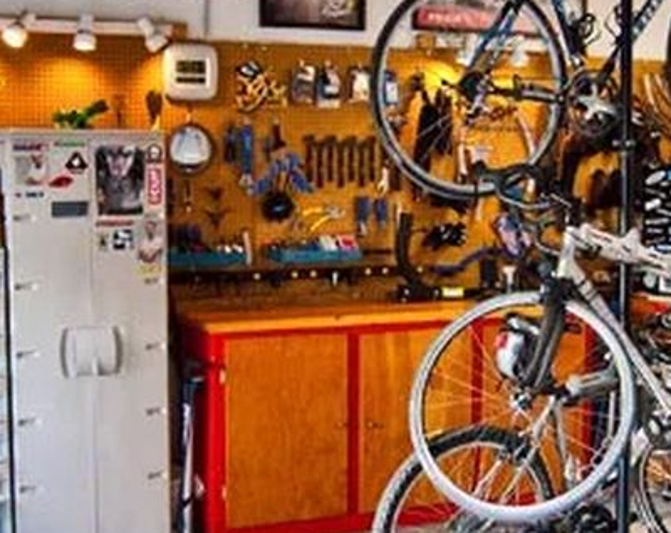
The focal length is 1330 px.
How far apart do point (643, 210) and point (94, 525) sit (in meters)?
3.01

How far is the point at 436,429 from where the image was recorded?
19.6ft

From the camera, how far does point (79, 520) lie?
5417 millimetres

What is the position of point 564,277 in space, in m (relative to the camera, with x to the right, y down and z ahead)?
(0.72, 0.03, 4.21)

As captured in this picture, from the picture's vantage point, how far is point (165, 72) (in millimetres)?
5827

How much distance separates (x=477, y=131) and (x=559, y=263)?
2367mm

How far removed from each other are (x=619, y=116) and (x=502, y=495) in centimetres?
137

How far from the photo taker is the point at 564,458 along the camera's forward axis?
433cm

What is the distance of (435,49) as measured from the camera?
6.55 meters

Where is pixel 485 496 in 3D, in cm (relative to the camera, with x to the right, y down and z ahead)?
(48, 73, 426)

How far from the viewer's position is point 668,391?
452 cm

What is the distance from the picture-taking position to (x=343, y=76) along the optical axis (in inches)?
249

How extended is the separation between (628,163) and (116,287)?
6.94 feet

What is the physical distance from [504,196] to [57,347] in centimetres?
203

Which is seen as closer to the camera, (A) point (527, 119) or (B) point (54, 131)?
(B) point (54, 131)

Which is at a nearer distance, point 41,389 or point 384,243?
point 41,389

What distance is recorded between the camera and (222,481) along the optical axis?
5644 millimetres

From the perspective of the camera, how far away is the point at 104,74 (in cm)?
584

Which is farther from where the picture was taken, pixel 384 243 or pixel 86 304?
pixel 384 243

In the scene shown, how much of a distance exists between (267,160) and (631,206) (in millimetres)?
2046

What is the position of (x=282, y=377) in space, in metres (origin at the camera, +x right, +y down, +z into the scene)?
(-0.23, 0.48, 5.68)
